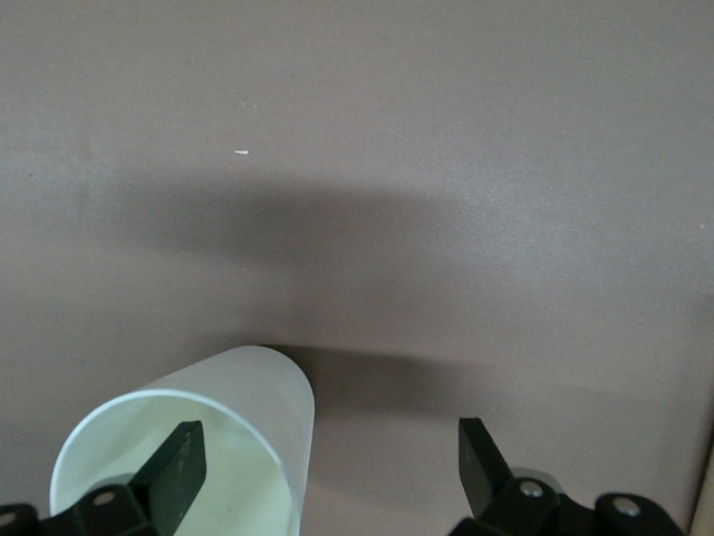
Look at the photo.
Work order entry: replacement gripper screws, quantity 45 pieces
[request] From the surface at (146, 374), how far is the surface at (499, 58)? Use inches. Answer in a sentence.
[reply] It's about 8.4 inches.
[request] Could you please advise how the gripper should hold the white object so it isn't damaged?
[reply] Gently, without squeezing too hard
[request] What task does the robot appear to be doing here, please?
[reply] Apparently reaching to grasp a white cup-like object
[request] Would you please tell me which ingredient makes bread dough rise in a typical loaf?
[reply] Yeast
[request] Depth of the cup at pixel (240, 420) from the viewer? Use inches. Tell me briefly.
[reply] About 4.8 inches.
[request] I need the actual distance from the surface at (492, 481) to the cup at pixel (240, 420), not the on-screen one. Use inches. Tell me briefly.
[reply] Approximately 2.8 inches.
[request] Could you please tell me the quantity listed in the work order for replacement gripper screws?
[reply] 45 pieces
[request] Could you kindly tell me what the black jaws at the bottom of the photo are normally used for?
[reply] Gripping and holding objects
